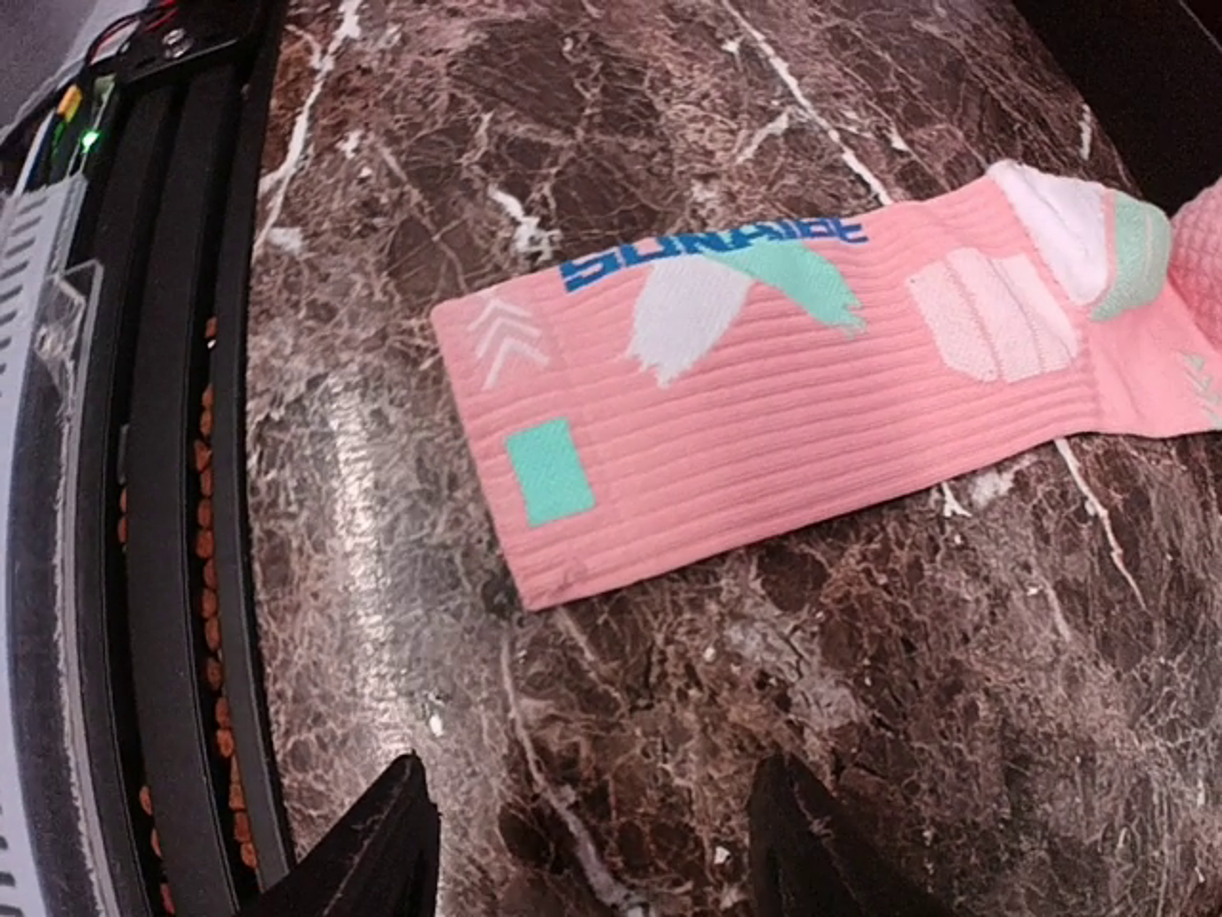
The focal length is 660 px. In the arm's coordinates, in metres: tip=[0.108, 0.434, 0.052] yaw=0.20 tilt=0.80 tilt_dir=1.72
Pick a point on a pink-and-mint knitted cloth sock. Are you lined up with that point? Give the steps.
Pink-and-mint knitted cloth sock: pixel (676, 400)
Where the gripper would land, going straight down: (586, 762)
Error right in the picture ≈ 0.020 m
Error up in the picture ≈ 0.079 m
Picture right, in the arm's axes = (cos(yaw), sin(yaw)) = (cos(0.20), sin(0.20)) = (0.980, 0.199)
Picture up, in the arm's axes = (-sin(yaw), cos(yaw)) = (-0.199, 0.980)
Move = error right * picture right + error up * picture up = 0.020 * (0.980, 0.199) + 0.079 * (-0.199, 0.980) = (0.004, 0.081) m
Target = tip + move = (0.108, 0.434) + (0.004, 0.081) = (0.112, 0.515) m
Distance to move = sqrt(0.004^2 + 0.081^2) = 0.081 m
Lined up (within 0.02 m)? 0.081 >= 0.02, so no
